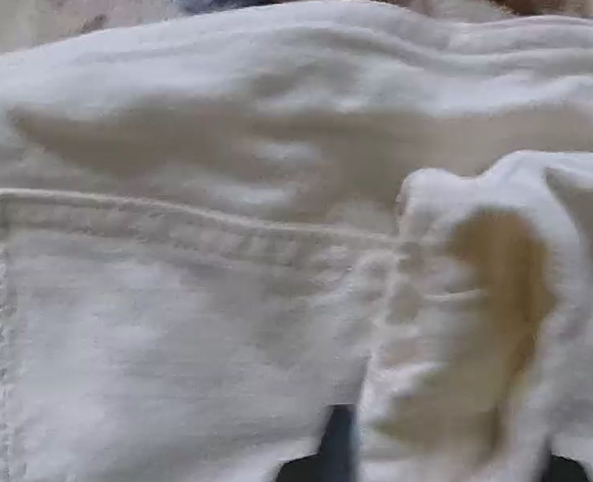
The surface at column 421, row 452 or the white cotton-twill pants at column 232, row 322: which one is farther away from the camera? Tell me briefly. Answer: The white cotton-twill pants at column 232, row 322, I'd say.
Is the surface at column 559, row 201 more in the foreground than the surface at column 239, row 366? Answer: yes
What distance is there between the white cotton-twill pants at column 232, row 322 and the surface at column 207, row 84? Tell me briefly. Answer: About 6.7 cm, straight-line.
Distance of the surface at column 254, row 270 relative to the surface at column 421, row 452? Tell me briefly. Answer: My estimate is 6.3 cm.
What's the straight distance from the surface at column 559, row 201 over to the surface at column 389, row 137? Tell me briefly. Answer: I'd say 4.9 cm.
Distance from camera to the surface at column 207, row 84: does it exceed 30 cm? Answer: no
